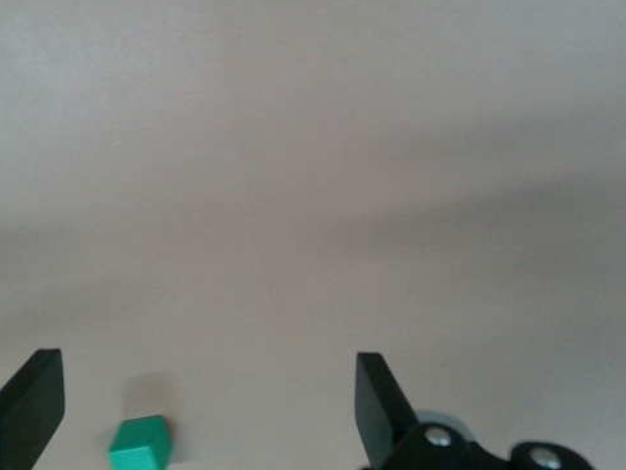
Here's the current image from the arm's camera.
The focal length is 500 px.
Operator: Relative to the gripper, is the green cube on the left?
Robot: yes
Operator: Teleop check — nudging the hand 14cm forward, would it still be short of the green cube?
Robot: yes
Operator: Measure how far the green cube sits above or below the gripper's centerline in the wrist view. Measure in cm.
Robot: In the gripper's frame, the green cube sits relative to its pointing line, up or down, at 26.9cm down.
